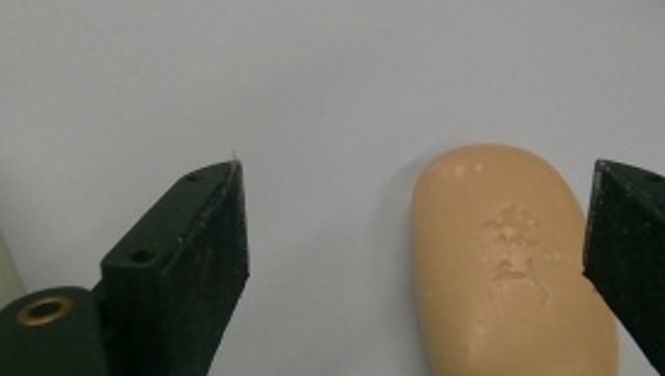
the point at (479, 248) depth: 15.5 centimeters
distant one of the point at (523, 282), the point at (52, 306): the point at (523, 282)
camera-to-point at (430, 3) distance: 24.5 centimeters
